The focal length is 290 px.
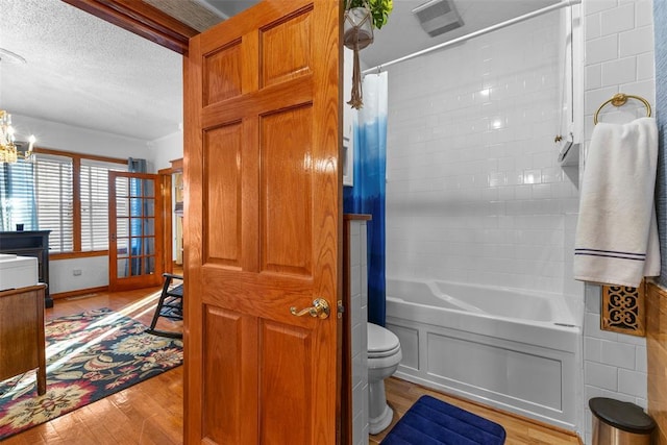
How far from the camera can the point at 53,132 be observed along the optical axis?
4.15 metres

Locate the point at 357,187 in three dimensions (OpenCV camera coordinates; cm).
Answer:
(17, -25, 207)

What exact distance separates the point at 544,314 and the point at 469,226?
86 centimetres

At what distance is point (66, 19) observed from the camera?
81.7 inches

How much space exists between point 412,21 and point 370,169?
1.22 m

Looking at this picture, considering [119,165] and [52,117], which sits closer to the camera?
[52,117]

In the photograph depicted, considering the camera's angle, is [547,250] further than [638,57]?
Yes

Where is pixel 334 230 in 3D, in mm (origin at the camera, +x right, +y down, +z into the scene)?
(2, 28, 983)

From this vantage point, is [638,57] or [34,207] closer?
[638,57]

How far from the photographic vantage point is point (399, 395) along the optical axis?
1989 mm

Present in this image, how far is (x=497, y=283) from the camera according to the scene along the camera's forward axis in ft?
8.11

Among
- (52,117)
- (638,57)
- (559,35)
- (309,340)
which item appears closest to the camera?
(309,340)

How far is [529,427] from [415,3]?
2.79 m

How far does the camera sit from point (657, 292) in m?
1.10

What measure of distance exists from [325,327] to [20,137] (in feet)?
17.2

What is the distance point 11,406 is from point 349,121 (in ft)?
9.41

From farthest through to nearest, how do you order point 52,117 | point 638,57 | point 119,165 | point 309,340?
point 119,165, point 52,117, point 638,57, point 309,340

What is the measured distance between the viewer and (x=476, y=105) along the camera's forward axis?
8.45ft

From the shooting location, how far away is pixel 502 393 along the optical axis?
5.98ft

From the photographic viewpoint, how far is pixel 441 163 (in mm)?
2768

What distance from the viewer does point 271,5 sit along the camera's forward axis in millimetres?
1126

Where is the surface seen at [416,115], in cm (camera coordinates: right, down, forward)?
(82, -106, 290)

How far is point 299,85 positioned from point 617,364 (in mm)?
1779
